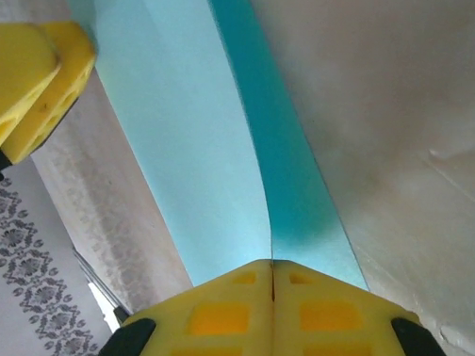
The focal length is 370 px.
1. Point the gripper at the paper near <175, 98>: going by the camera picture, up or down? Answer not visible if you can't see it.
Up
